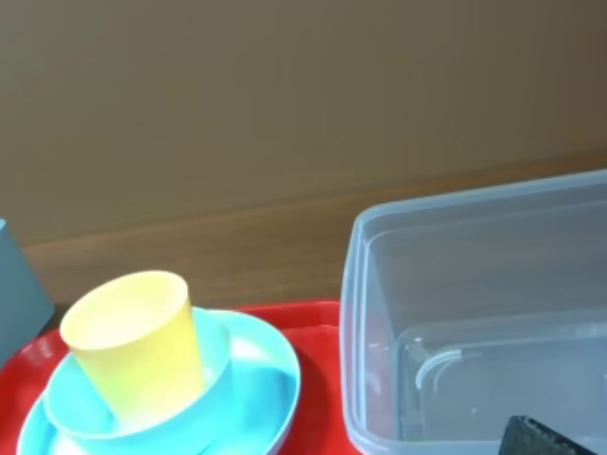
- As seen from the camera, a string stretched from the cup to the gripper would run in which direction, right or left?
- right
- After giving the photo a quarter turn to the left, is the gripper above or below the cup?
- above
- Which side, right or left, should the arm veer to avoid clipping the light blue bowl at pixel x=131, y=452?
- right
